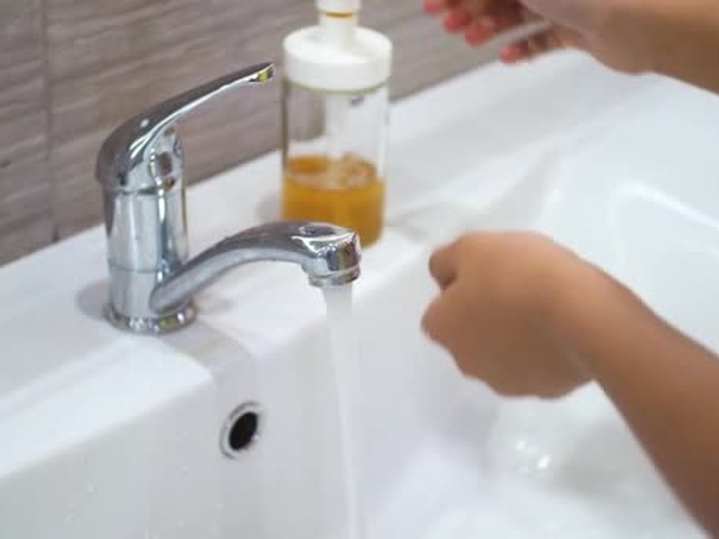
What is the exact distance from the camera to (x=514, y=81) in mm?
872

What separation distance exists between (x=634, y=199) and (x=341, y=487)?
0.96ft

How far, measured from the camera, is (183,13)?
62cm

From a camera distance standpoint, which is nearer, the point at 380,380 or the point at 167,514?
the point at 167,514

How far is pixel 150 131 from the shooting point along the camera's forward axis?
0.50 meters

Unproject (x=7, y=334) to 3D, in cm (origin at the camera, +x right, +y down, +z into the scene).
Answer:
(-17, 3, 55)

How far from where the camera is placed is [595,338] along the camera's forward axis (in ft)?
1.48

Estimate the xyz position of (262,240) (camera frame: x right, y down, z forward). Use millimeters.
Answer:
(-42, -13, 506)

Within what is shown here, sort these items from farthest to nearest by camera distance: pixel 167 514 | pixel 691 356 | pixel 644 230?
pixel 644 230
pixel 167 514
pixel 691 356

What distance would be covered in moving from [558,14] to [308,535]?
30 centimetres

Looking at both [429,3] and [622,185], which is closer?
[429,3]

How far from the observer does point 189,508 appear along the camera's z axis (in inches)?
21.9

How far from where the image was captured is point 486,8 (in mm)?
626

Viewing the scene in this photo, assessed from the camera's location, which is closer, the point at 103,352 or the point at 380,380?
the point at 103,352

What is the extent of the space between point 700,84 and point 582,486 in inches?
10.5

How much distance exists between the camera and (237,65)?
0.67m

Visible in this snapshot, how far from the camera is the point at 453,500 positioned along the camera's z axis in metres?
0.70

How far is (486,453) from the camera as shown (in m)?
0.73

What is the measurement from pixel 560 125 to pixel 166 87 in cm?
32

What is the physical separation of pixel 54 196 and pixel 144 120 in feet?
0.40

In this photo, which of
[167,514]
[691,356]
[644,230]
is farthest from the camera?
[644,230]

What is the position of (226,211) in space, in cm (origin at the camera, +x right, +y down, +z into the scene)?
(-8, -3, 67)

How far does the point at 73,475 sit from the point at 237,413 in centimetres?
9
